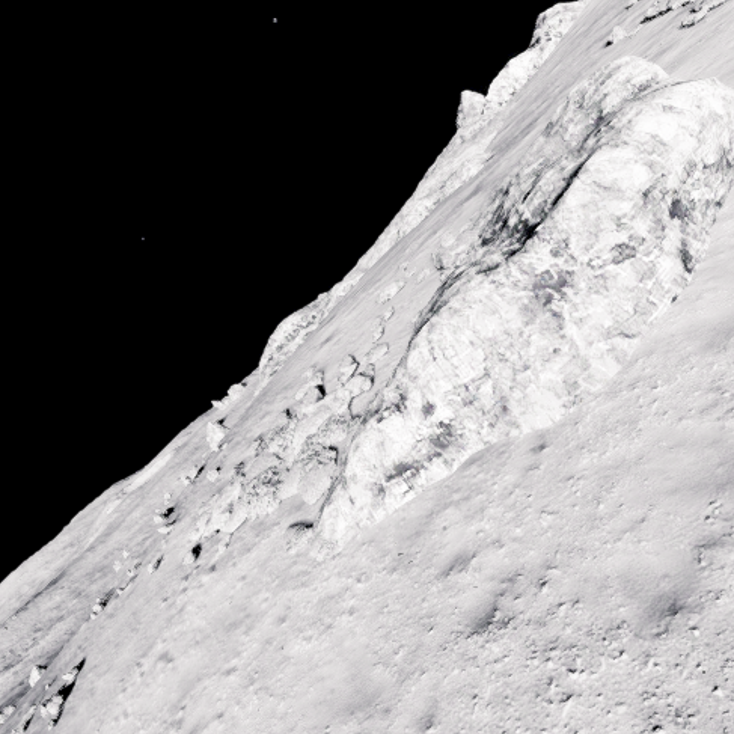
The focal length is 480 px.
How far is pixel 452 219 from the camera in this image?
18.3m

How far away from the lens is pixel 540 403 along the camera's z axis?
813cm

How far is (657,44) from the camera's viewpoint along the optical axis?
16275 mm

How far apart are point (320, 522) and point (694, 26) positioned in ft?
62.8

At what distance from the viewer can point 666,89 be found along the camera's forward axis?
8.50 metres

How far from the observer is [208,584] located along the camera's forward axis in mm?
12310

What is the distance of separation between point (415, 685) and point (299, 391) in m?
11.0

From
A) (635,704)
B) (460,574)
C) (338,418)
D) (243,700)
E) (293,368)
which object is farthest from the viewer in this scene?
(293,368)

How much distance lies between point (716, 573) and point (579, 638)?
1.57 meters

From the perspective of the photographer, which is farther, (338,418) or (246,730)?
(338,418)

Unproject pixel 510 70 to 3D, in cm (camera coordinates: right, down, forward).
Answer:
(870, -1804, 2887)

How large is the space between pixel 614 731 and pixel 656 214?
7487mm

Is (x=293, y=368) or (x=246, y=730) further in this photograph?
(x=293, y=368)

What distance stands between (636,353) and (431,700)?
5.99m

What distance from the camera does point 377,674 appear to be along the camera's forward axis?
6.88 metres

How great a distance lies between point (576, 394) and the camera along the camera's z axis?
8.01 m

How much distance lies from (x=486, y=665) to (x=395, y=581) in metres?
2.36

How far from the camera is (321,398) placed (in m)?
14.8

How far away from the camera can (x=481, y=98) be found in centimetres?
3192

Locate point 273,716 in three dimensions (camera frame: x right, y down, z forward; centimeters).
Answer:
(-146, 549, 768)

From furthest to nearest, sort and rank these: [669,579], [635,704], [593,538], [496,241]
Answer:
[496,241]
[593,538]
[669,579]
[635,704]

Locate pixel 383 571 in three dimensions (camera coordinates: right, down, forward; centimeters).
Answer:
(29, 352, 834)
